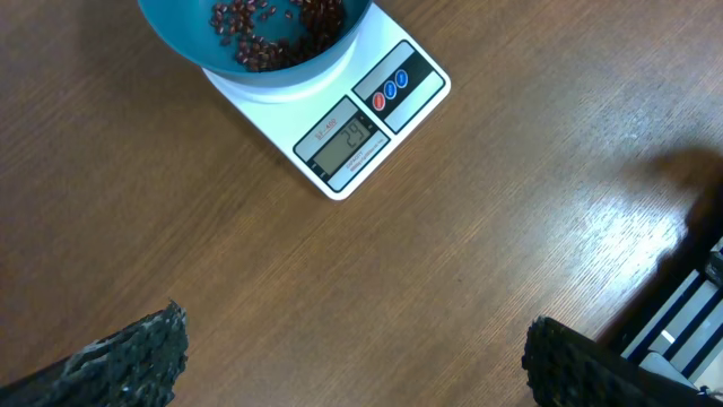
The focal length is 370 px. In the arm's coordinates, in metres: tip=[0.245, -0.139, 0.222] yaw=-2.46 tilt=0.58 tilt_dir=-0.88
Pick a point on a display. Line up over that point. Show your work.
Display: at (353, 135)
Spot straight below the gripper: (361, 274)
Error right in the image: about -0.009 m
Error up in the image: about 0.121 m
Image right, in the arm's axes = (cos(yaw), sin(yaw)) = (cos(-2.46), sin(-2.46)) = (-0.777, -0.630)
Image up, in the arm's axes = (-sin(yaw), cos(yaw)) = (0.630, -0.777)
Move = error right * image right + error up * image up = -0.009 * (-0.777, -0.630) + 0.121 * (0.630, -0.777) = (0.083, -0.088) m
New position = tip + move = (0.245, -0.139) + (0.083, -0.088) = (0.328, -0.227) m
Distance to move = sqrt(0.083^2 + (-0.088)^2) = 0.121 m
Lined up before moving (within 0.02 m)? 0.121 >= 0.02, so no
